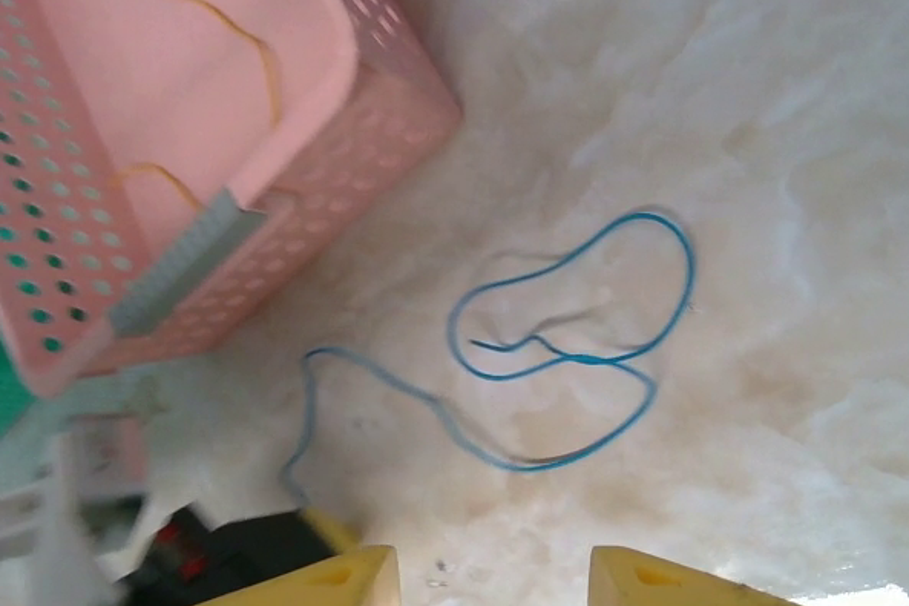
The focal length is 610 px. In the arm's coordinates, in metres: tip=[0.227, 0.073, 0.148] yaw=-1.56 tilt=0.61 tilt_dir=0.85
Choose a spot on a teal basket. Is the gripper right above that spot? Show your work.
Teal basket: pixel (16, 398)
Spot straight below the gripper: (671, 426)
Error right in the picture ≈ -0.388 m
Error up in the picture ≈ -0.010 m, after correcting for the viewing angle (in raw pixels, the point is above the landing spot)
Picture right, in the arm's axes = (cos(yaw), sin(yaw)) = (cos(-1.56), sin(-1.56)) = (0.011, -1.000)
Picture up, in the arm's axes = (-sin(yaw), cos(yaw)) = (1.000, 0.011)
Move = error right × picture right + error up × picture up = -0.388 × (0.011, -1.000) + (-0.010) × (1.000, 0.011) = (-0.014, 0.388) m
Target = tip + move = (0.227, 0.073) + (-0.014, 0.388) = (0.213, 0.461) m
Length of the move = √((-0.014)² + 0.388²) = 0.388 m
Lined up (within 0.02 m)? 0.388 ≥ 0.02, so no
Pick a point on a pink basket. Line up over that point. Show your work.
Pink basket: pixel (120, 75)
Spot straight below the gripper: (671, 426)
Error right in the picture ≈ -0.297 m
Error up in the picture ≈ 0.174 m
Picture right, in the arm's axes = (cos(yaw), sin(yaw)) = (cos(-1.56), sin(-1.56)) = (0.011, -1.000)
Picture up, in the arm's axes = (-sin(yaw), cos(yaw)) = (1.000, 0.011)
Move = error right × picture right + error up × picture up = -0.297 × (0.011, -1.000) + 0.174 × (1.000, 0.011) = (0.171, 0.299) m
Target = tip + move = (0.227, 0.073) + (0.171, 0.299) = (0.398, 0.372) m
Length of the move = √(0.171² + 0.299²) = 0.344 m
Lined up before the move (within 0.02 m)? 0.344 ≥ 0.02, so no
